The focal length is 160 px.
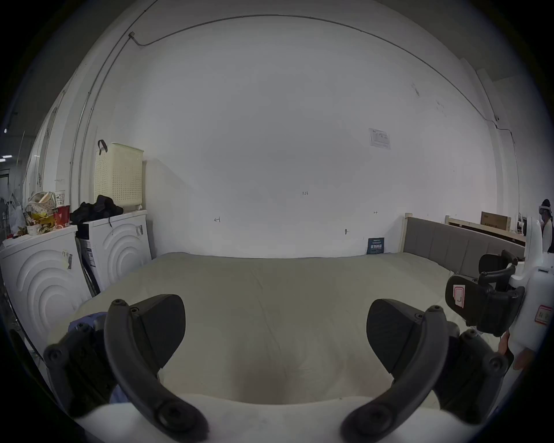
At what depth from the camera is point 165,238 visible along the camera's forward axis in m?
1.162

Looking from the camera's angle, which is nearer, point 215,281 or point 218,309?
point 218,309

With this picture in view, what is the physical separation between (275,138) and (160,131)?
100.3cm

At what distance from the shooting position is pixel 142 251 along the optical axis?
94.4 cm

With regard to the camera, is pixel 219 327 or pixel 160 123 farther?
pixel 160 123

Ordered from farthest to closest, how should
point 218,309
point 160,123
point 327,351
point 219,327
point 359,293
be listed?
1. point 160,123
2. point 359,293
3. point 218,309
4. point 219,327
5. point 327,351

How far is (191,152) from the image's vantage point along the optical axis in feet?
3.518

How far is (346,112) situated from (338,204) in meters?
0.770

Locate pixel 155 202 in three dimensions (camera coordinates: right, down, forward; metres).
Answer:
(-1.016, -0.164, 1.116)

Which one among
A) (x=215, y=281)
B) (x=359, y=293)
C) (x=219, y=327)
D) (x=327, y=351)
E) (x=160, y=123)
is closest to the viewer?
(x=327, y=351)

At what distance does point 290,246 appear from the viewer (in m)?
1.197

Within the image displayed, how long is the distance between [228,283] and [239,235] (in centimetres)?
46.7

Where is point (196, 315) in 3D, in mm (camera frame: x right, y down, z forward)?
(-296, 344, 489)

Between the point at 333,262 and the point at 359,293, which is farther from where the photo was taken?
the point at 333,262

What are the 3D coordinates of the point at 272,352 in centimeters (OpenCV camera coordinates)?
(-1.4, 37.1, 36.8)

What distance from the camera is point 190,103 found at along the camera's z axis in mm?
1002

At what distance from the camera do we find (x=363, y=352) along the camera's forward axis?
13.19 inches

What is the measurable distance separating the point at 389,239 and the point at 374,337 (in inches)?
58.31

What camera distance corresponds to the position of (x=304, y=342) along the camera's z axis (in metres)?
0.407

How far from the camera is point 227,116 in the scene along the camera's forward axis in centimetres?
104.1

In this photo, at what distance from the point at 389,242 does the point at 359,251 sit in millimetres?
324

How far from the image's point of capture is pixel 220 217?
1.155 metres

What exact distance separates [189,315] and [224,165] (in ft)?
3.200
